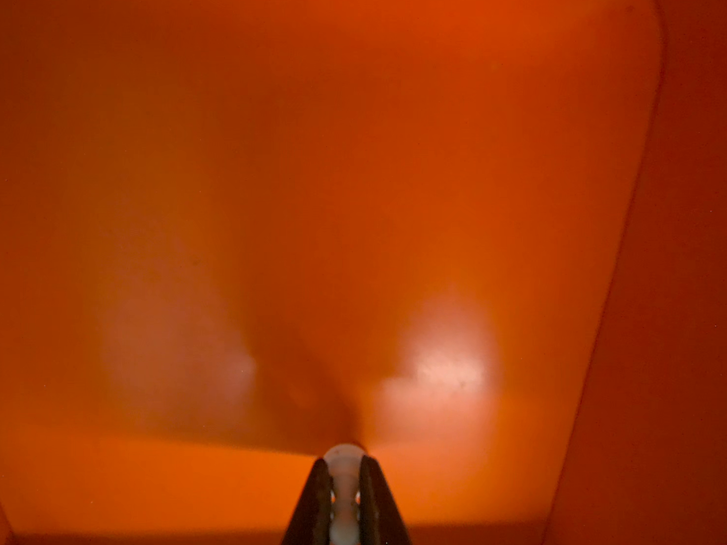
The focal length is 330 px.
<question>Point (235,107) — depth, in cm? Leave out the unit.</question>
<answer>7.3</answer>
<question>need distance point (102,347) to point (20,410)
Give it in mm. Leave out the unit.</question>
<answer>34</answer>
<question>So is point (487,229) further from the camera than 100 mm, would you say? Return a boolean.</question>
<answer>False</answer>
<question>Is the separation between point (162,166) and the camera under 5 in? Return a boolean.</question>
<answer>True</answer>
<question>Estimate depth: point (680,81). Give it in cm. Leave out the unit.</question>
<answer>7.6</answer>
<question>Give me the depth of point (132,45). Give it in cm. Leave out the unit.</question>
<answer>6.8</answer>
